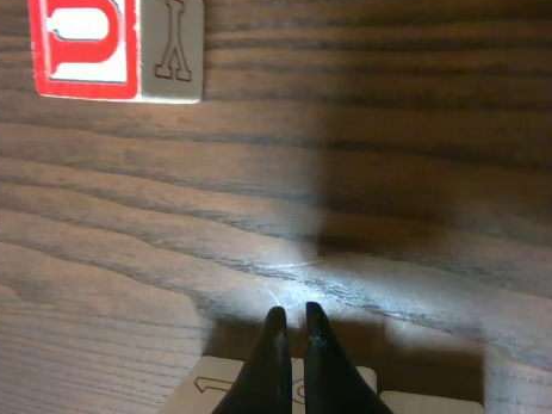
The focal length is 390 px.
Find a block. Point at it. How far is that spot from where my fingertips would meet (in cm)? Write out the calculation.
Where the fingertips would meet: pixel (283, 339), depth ≈ 9.5 cm
Block: pixel (117, 32), depth ≈ 8.4 cm
Ahead = object depth - fingertip depth = 8.4 - 9.5 = -1.1 cm
Right of the fingertips ≈ -3.6 cm
Down from the fingertips ≈ -7.1 cm
Straight-line distance = √(ahead² + right² + down²) = √((-1.1)² + (-3.6)² + (-7.1)²) = 8.0 cm
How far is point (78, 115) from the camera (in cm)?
12.7
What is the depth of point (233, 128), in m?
0.113
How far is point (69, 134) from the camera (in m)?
0.130
